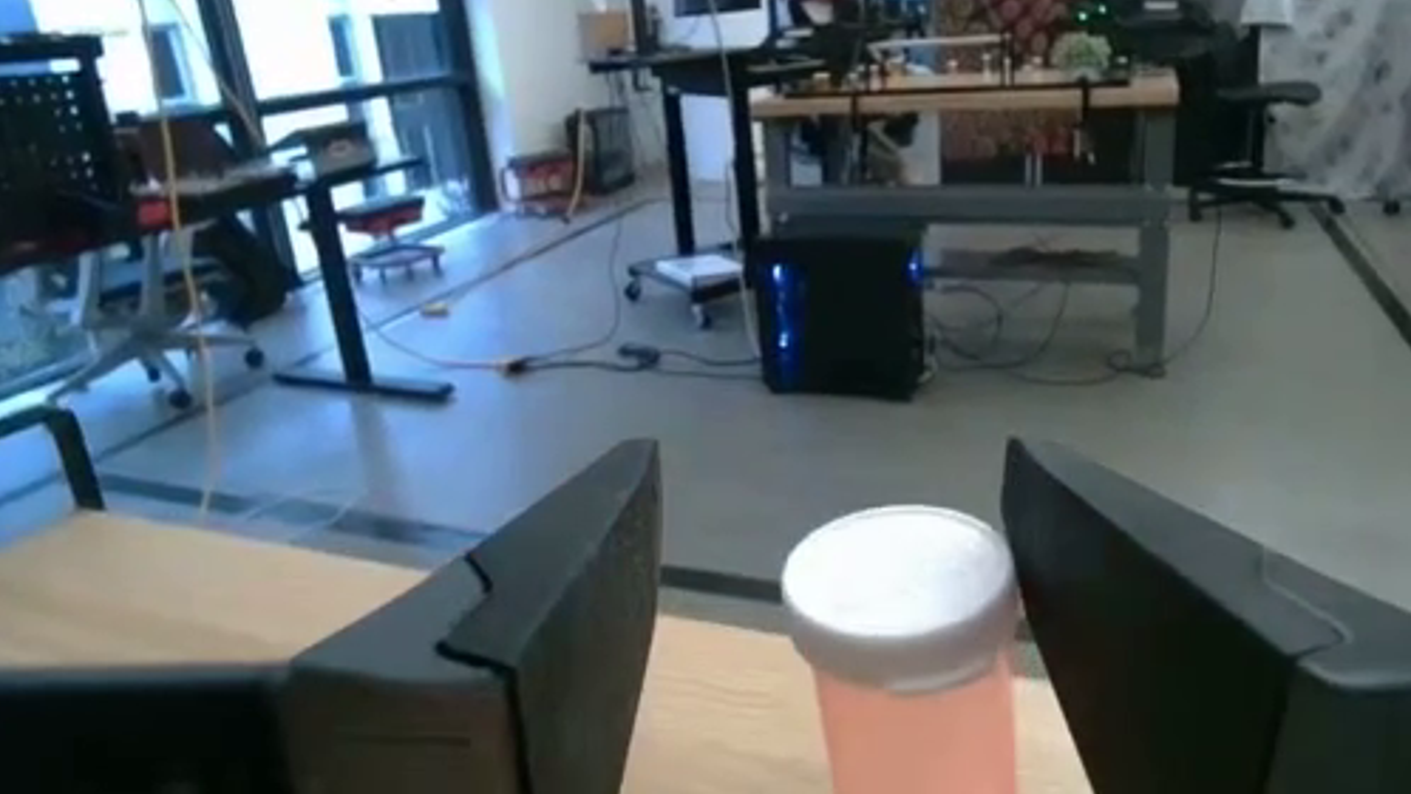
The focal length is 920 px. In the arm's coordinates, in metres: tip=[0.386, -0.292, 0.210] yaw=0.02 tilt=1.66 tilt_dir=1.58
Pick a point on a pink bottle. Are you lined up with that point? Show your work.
Pink bottle: pixel (896, 579)
Spot straight below the gripper: (854, 535)
Offset right in the image ≈ 0.004 m
Offset up in the image ≈ -0.009 m
Image right, in the arm's axes = (cos(yaw), sin(yaw)) = (cos(0.02), sin(0.02)) = (1.000, 0.020)
Image up, in the arm's axes = (-sin(yaw), cos(yaw)) = (-0.020, 1.000)
Move = offset right * image right + offset up * image up = 0.004 * (1.000, 0.020) + (-0.009) * (-0.020, 1.000) = (0.004, -0.009) m
Goal = tip + move = (0.386, -0.292) + (0.004, -0.009) = (0.390, -0.301) m
Length of the move = sqrt(0.004^2 + (-0.009)^2) = 0.010 m
Lined up (within 0.02 m)? 0.010 < 0.02, so yes
